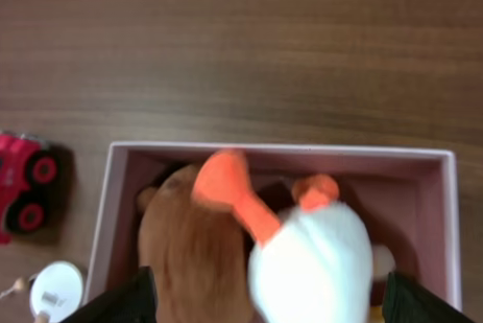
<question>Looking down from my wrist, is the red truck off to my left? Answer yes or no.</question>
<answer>yes</answer>
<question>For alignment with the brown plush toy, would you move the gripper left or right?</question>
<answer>left</answer>
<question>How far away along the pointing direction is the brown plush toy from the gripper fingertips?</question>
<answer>about 78 millimeters</answer>
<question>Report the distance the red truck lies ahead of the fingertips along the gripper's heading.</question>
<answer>about 173 millimeters</answer>
